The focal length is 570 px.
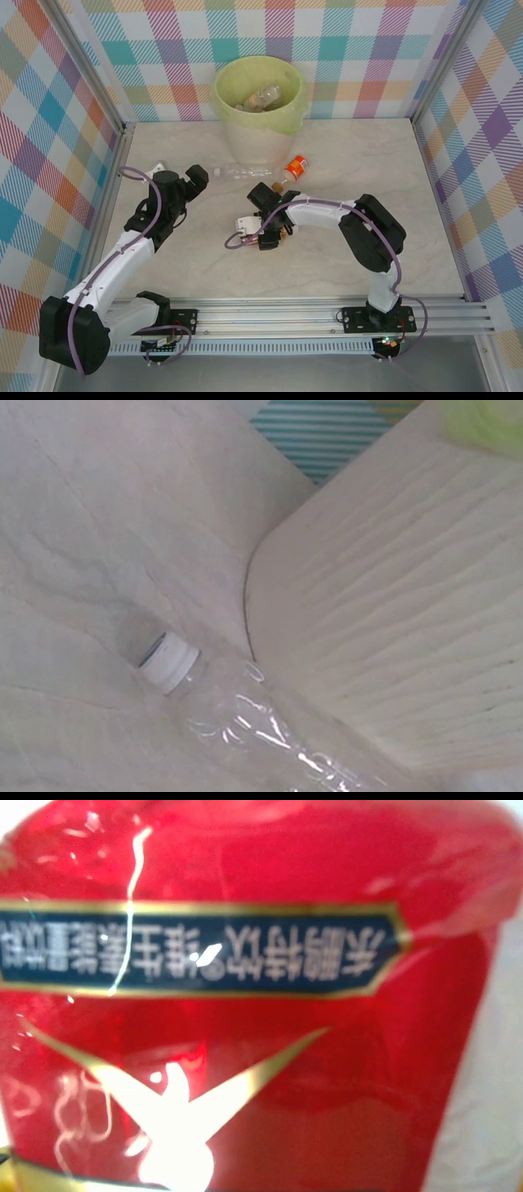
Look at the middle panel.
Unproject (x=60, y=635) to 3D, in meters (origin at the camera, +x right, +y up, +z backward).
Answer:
(-0.108, -0.021, -0.299)

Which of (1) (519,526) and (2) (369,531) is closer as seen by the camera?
(1) (519,526)

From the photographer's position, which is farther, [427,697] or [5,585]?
[427,697]

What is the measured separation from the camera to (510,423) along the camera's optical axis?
26.2cm

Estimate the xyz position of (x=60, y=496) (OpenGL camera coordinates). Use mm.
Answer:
(-120, 59, -338)

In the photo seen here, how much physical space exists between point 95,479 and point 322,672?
187 millimetres

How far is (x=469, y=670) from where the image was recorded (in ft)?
0.961

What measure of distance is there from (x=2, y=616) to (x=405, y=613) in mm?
208

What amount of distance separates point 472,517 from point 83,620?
20.5 centimetres

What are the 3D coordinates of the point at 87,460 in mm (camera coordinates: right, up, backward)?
(-111, 86, -365)

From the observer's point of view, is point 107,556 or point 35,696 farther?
point 107,556

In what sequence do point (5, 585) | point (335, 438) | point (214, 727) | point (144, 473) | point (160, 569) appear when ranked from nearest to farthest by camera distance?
point (5, 585), point (214, 727), point (160, 569), point (144, 473), point (335, 438)

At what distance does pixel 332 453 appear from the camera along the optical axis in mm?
532

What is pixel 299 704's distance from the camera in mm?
371

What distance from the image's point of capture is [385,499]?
322mm

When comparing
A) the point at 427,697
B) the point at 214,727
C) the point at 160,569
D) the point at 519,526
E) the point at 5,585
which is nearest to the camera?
the point at 519,526

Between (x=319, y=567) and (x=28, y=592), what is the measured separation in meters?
0.169

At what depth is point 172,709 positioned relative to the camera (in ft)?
1.075

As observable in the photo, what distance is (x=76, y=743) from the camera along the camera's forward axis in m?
0.278

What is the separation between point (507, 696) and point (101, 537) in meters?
0.242

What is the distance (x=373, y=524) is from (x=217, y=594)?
12.1 cm

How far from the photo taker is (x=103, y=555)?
0.341 m

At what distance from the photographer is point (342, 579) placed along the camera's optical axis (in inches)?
13.20
